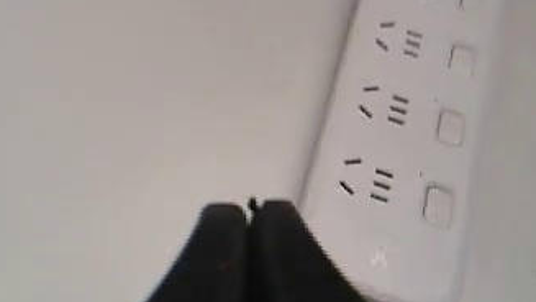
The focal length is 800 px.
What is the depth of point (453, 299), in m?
0.312
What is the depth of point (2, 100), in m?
0.364
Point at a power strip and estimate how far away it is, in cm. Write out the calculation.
Location: (390, 179)
Opposite edges: (330, 101), (479, 124)
Size in pixels = sqrt((479 - 330)^2 + (124 - 101)^2) = 151 px
Physical size: about 6.8 cm
Depth = focal length * physical size / size in pixels = 800 * 6.8 / 151 = 36.0 cm
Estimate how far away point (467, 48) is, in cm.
39.0
